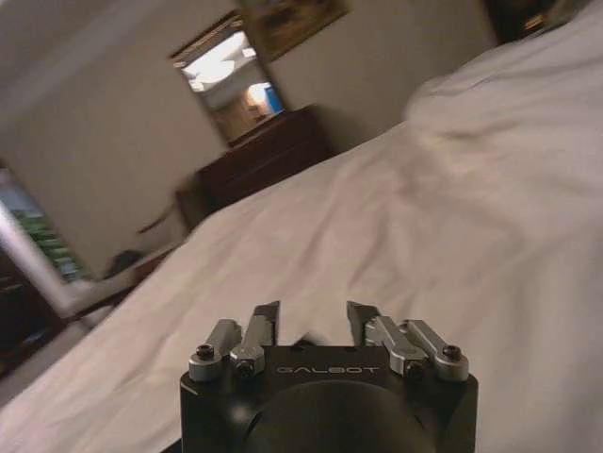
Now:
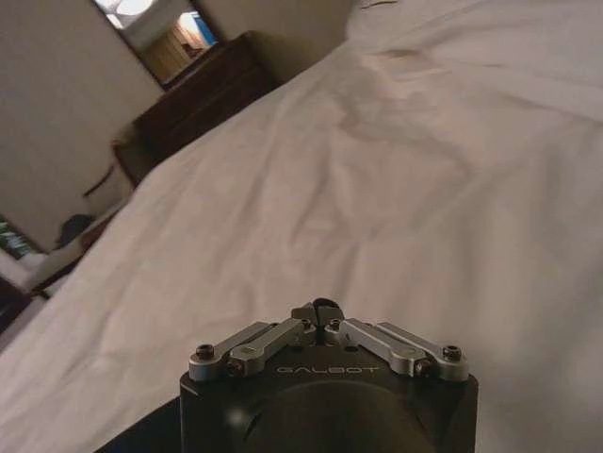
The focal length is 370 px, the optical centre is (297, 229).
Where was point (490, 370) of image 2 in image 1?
[539, 406]
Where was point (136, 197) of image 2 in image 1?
[193, 238]
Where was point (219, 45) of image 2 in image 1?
[284, 113]
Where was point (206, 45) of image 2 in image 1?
[272, 112]
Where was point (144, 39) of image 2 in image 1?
[219, 101]
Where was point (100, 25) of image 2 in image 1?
[182, 88]
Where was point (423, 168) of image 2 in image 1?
[478, 236]
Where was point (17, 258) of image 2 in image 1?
[64, 283]
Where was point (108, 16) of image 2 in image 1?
[190, 81]
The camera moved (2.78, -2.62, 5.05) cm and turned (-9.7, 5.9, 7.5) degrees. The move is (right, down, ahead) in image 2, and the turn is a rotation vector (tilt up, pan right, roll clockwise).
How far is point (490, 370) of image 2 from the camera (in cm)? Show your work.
Same point in image 1: (539, 406)
Lens distortion: small
Without the rotation = (539, 406) rotated by (9.7, -5.9, -7.5) degrees = (491, 300)
Disparity in y = 300 - 370 = -70 px
Pixels from centre = 300 - 229 = 71 px
Depth = (focal length · move down - pixels from centre · move ahead) / disparity = (370 · (-2.62) - 71 · 5.05) / (-70) = (-969.4 - 358.55) / (-70) = -1327.95 / (-70) = 19.0 cm
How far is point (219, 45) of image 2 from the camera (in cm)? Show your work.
Same point in image 1: (284, 113)
Lens distortion: small
Without the rotation = (284, 113) rotated by (9.7, -5.9, -7.5) degrees = (223, 44)
Disparity in x = 223 - 219 = 4 px, too small to triangulate
Estimated depth ≈ 304.8 cm
